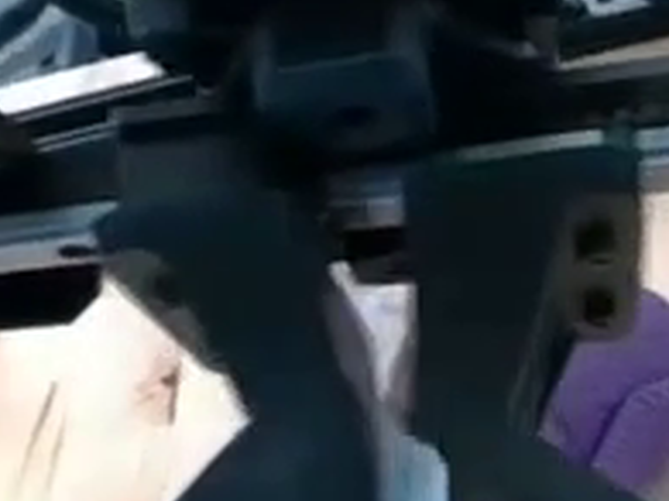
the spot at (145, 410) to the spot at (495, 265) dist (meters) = 0.288
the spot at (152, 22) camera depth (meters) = 0.154
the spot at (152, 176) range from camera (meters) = 0.154
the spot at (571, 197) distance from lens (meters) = 0.141
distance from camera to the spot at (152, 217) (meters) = 0.149
